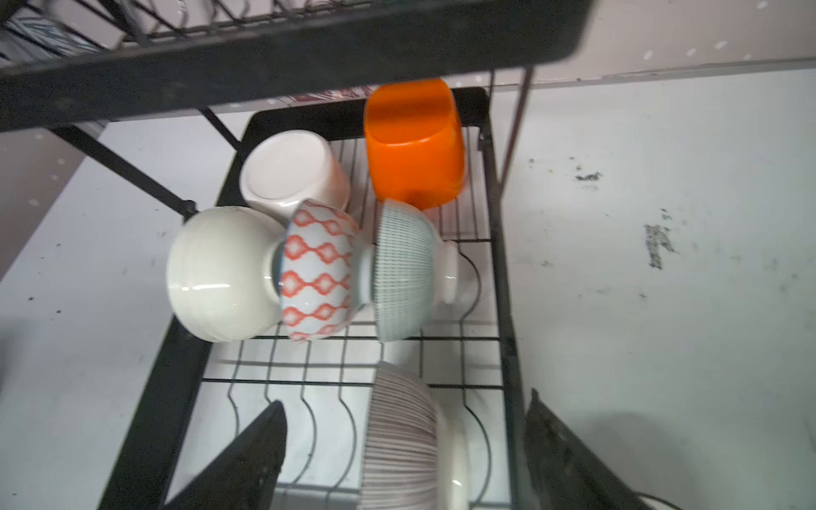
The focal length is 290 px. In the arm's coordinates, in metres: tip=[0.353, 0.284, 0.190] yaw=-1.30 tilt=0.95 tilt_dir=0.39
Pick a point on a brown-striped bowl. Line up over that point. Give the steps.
Brown-striped bowl: at (404, 442)
Spot straight below the gripper: (426, 412)
Gap right in the image ≈ -0.011 m
Gap up in the image ≈ -0.014 m
Image right, in the arm's axes = (cos(yaw), sin(yaw)) = (cos(-1.30), sin(-1.30)) = (0.267, -0.964)
Image up, in the arm's axes = (-sin(yaw), cos(yaw)) = (0.964, 0.267)
Move = gap right · image right + gap up · image up = -0.011 · (0.267, -0.964) + (-0.014) · (0.964, 0.267) = (-0.016, 0.007) m
New position = tip + move = (0.353, 0.284) + (-0.016, 0.007) = (0.337, 0.291) m
Length of the move = √((-0.016)² + 0.007²) = 0.017 m
Lined up before the move (within 0.02 m)? 0.017 < 0.02, so yes
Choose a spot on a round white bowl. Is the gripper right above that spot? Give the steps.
Round white bowl: at (221, 273)
Spot straight below the gripper: (426, 412)
Gap right in the image ≈ -0.149 m
Gap up in the image ≈ 0.086 m
Image right, in the arm's axes = (cos(yaw), sin(yaw)) = (cos(-1.30), sin(-1.30)) = (0.267, -0.964)
Image up, in the arm's axes = (-sin(yaw), cos(yaw)) = (0.964, 0.267)
Move = gap right · image right + gap up · image up = -0.149 · (0.267, -0.964) + 0.086 · (0.964, 0.267) = (0.043, 0.167) m
New position = tip + move = (0.353, 0.284) + (0.043, 0.167) = (0.396, 0.451) m
Length of the move = √(0.043² + 0.167²) = 0.172 m
Lined up (within 0.02 m)? 0.172 ≥ 0.02, so no
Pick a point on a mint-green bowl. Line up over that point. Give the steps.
Mint-green bowl: at (404, 269)
Spot straight below the gripper: (426, 412)
Gap right in the image ≈ -0.011 m
Gap up in the image ≈ 0.080 m
Image right, in the arm's axes = (cos(yaw), sin(yaw)) = (cos(-1.30), sin(-1.30)) = (0.267, -0.964)
Image up, in the arm's axes = (-sin(yaw), cos(yaw)) = (0.964, 0.267)
Move = gap right · image right + gap up · image up = -0.011 · (0.267, -0.964) + 0.080 · (0.964, 0.267) = (0.074, 0.032) m
New position = tip + move = (0.353, 0.284) + (0.074, 0.032) = (0.427, 0.316) m
Length of the move = √(0.074² + 0.032²) = 0.081 m
Lined up before the move (within 0.02 m)? 0.081 ≥ 0.02, so no
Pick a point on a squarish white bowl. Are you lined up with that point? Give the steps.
Squarish white bowl: at (291, 172)
Spot straight below the gripper: (426, 412)
Gap right in the image ≈ -0.132 m
Gap up in the image ≈ 0.202 m
Image right, in the arm's axes = (cos(yaw), sin(yaw)) = (cos(-1.30), sin(-1.30)) = (0.267, -0.964)
Image up, in the arm's axes = (-sin(yaw), cos(yaw)) = (0.964, 0.267)
Move = gap right · image right + gap up · image up = -0.132 · (0.267, -0.964) + 0.202 · (0.964, 0.267) = (0.159, 0.181) m
New position = tip + move = (0.353, 0.284) + (0.159, 0.181) = (0.512, 0.465) m
Length of the move = √(0.159² + 0.181²) = 0.241 m
Lined up (within 0.02 m)? 0.241 ≥ 0.02, so no
